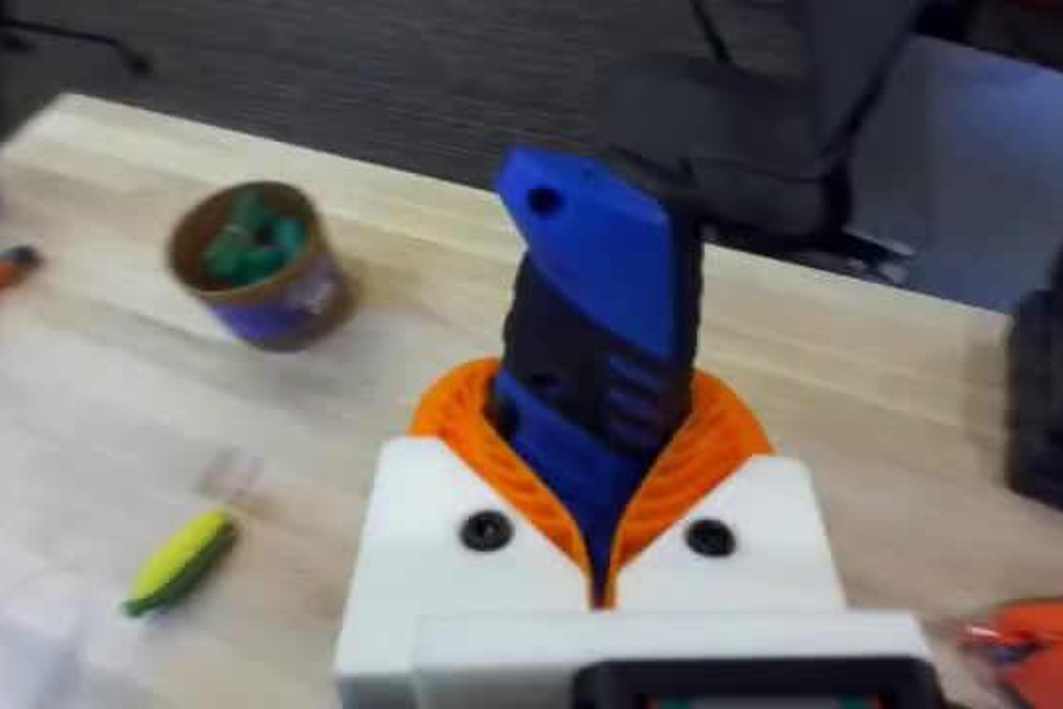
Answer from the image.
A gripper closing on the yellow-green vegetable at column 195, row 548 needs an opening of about 4 centimetres.
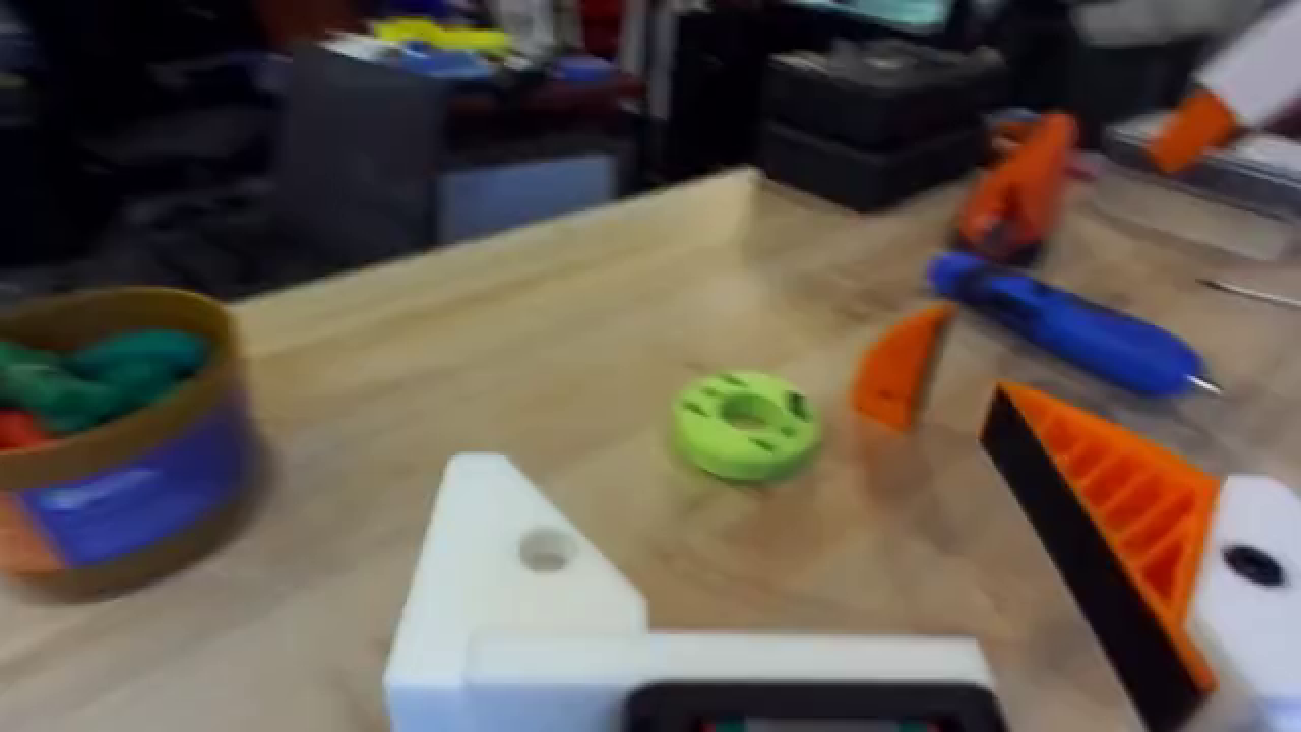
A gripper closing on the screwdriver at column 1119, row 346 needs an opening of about 4 centimetres.
